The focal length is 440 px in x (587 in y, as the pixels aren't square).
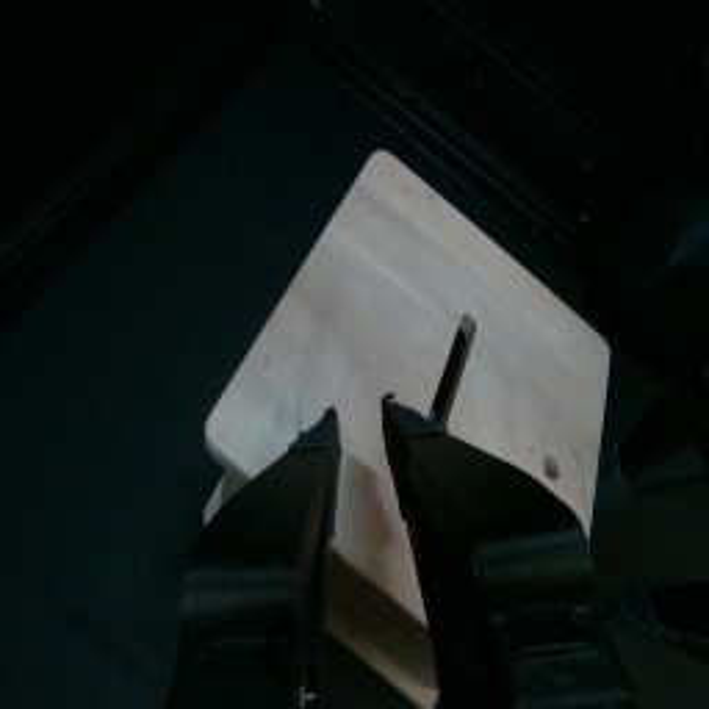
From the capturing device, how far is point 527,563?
71 mm

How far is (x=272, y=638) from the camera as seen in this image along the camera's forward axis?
0.069 m

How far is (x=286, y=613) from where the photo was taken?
69mm

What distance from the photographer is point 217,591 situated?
7.0cm

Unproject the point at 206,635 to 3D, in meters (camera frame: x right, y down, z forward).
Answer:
(-0.024, 0.033, 0.069)

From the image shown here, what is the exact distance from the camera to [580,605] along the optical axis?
71mm

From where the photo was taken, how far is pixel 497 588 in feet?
0.232

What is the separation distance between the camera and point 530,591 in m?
0.071

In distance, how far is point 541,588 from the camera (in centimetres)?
7.1

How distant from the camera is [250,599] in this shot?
0.227 ft
